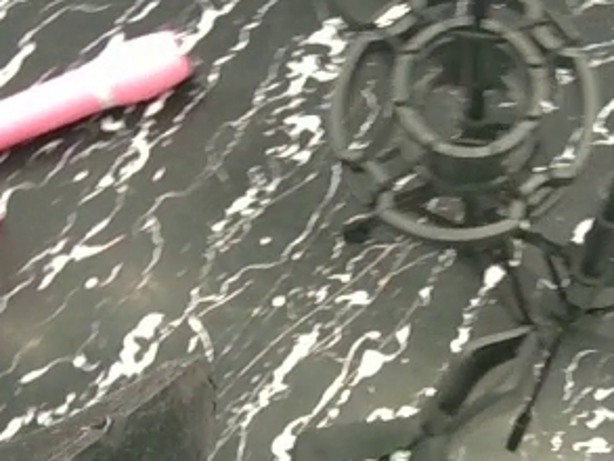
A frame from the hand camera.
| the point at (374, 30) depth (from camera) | 30.2 cm |
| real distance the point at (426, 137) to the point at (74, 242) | 42.0 cm |
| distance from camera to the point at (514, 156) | 27.0 cm |
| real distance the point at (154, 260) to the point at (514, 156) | 39.4 cm |
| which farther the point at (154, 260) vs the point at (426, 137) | The point at (154, 260) |
